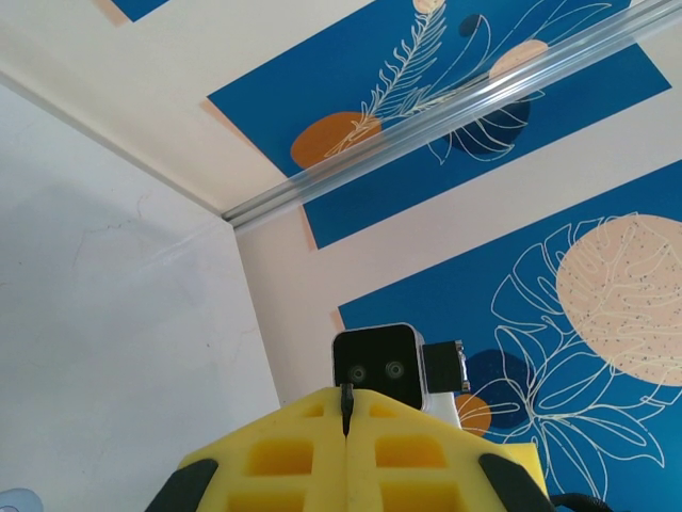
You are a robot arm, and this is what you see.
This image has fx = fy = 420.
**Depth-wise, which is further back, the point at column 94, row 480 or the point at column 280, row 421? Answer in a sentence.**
The point at column 94, row 480 is further away.

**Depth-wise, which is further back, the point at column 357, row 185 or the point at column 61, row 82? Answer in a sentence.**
The point at column 357, row 185 is further away.

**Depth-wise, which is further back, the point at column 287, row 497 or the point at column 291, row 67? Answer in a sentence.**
The point at column 291, row 67 is further away.

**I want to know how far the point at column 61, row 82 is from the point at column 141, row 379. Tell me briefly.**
Around 33.3 centimetres.

